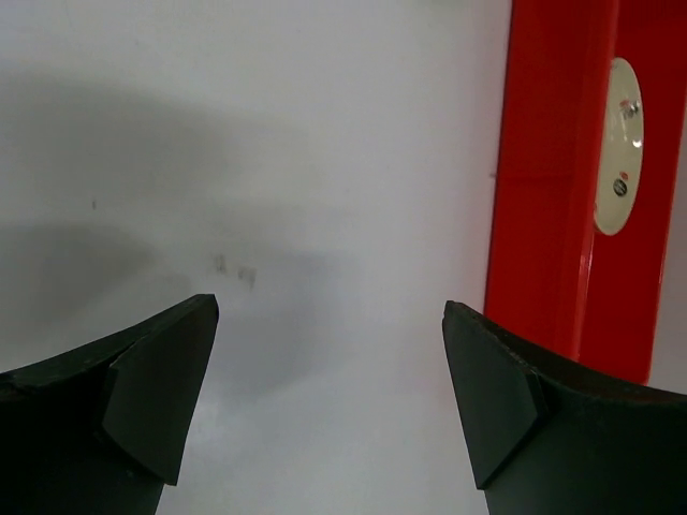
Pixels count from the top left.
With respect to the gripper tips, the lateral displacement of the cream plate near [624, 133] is 272mm to the right.
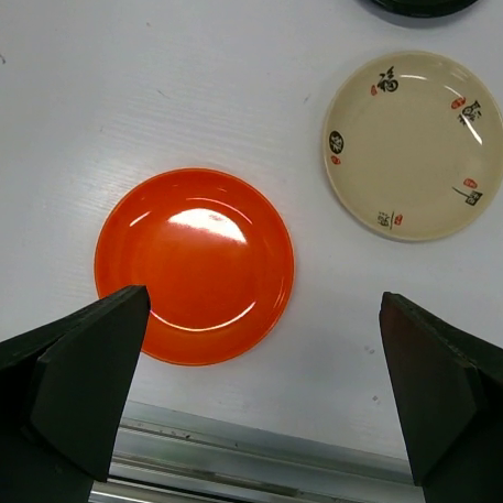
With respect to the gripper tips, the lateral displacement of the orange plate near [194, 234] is 61mm to the left.
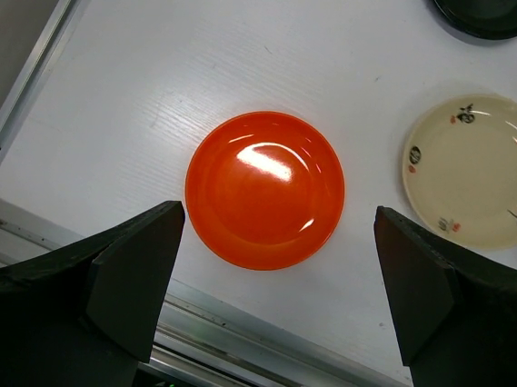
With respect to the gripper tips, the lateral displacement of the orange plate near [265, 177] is 20mm to the left.
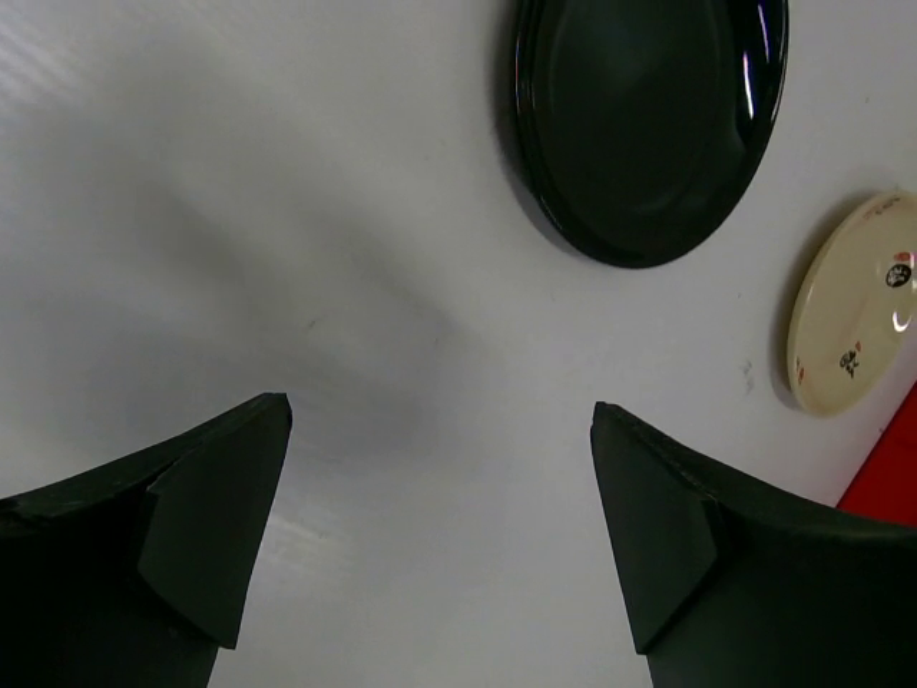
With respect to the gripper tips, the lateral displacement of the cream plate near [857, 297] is 277mm to the right.
